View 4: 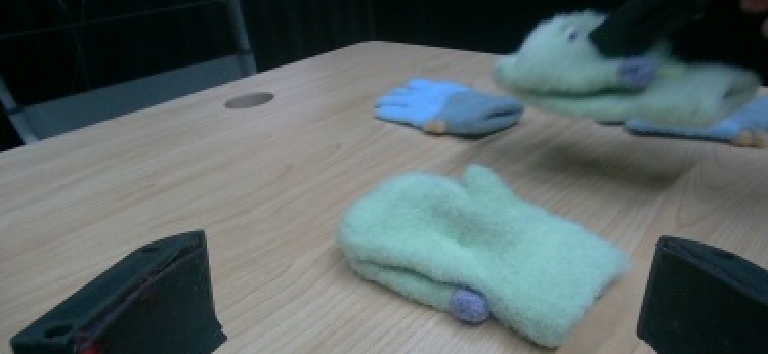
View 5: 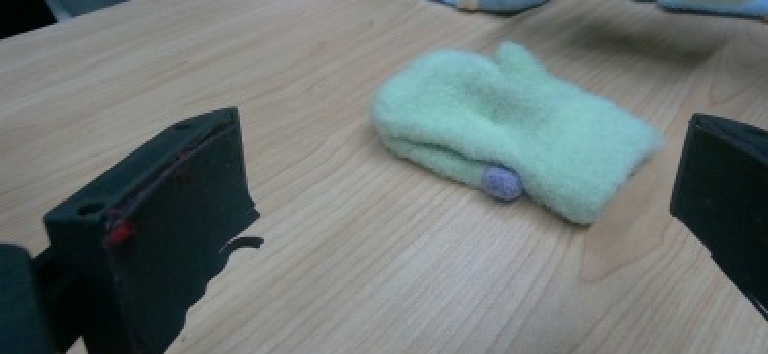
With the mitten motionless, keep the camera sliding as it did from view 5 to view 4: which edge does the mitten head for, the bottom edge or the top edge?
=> the bottom edge
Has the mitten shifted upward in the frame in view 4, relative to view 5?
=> no
